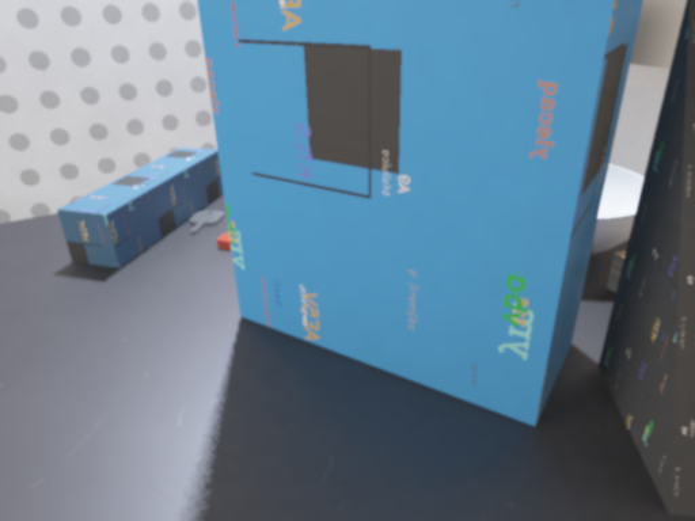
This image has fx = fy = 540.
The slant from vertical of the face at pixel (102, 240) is 0°.
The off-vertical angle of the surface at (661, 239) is 0°.
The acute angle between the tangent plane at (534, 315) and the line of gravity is 0°.
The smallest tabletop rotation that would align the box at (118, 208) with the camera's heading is 17°.
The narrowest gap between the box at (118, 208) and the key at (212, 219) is 4 mm.
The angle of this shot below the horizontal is 28°.
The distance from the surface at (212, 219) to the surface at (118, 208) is 95 mm.
